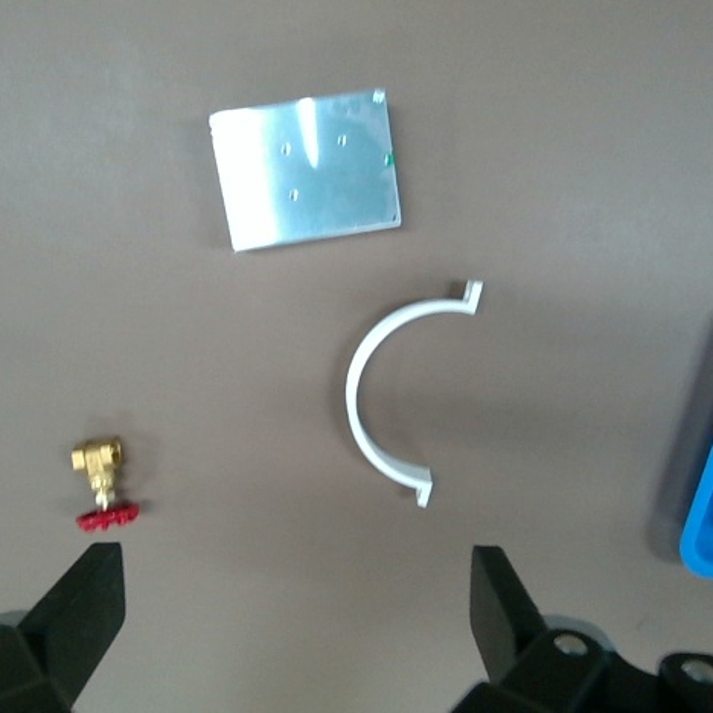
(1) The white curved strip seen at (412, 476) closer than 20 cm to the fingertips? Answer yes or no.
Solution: no
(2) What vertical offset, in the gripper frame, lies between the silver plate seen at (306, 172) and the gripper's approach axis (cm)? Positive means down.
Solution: -17.2
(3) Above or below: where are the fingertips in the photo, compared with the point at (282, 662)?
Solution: above
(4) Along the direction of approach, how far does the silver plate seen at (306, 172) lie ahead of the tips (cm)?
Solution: 29.1
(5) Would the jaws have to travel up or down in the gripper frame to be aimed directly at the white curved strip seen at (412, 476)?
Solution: down
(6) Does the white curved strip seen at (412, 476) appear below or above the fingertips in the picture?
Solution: above
